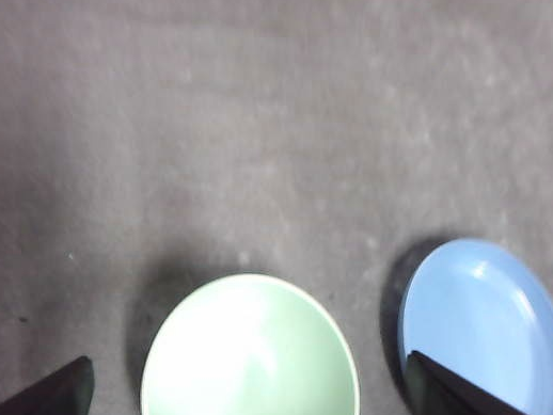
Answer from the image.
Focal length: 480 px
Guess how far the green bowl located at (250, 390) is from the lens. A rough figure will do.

33 cm

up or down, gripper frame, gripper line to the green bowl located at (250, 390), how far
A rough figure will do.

down 14 cm

